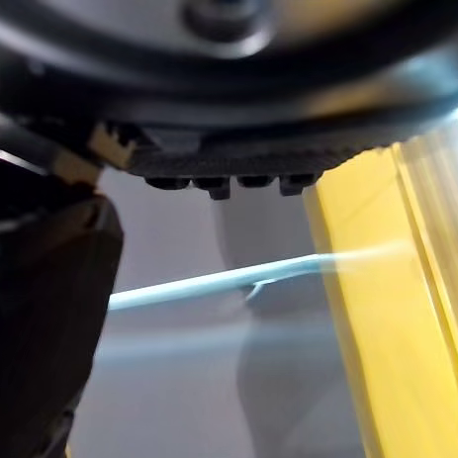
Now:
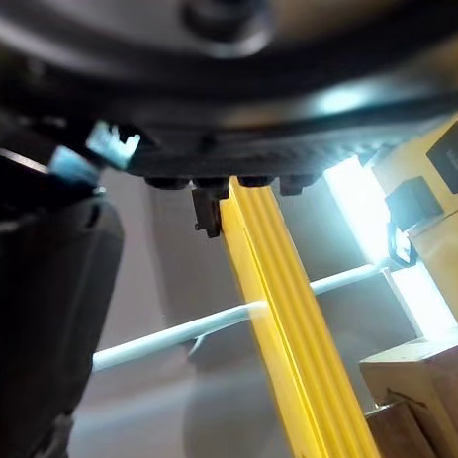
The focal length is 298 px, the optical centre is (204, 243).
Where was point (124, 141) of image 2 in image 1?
on the gripper
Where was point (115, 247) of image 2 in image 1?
on the gripper
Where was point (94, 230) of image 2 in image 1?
on the gripper
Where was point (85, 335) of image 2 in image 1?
on the gripper
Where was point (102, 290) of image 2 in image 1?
on the gripper
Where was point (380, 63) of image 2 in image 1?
on the gripper
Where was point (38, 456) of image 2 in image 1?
on the gripper
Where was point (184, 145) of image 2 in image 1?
on the gripper
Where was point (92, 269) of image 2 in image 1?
on the gripper
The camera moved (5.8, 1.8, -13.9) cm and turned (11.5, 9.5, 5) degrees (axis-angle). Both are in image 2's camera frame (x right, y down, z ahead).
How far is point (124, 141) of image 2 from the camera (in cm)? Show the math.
Match in image 1: it moves with the camera, so can't triangulate
Depth ≈ 6.2 cm
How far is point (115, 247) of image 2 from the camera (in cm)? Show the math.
Match in image 1: it moves with the camera, so can't triangulate
Depth ≈ 6.8 cm
